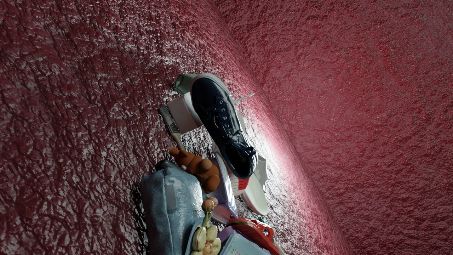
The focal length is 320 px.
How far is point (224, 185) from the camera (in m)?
0.774
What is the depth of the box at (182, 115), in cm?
88.5
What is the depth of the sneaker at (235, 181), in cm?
95.9
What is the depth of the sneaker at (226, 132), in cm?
80.5
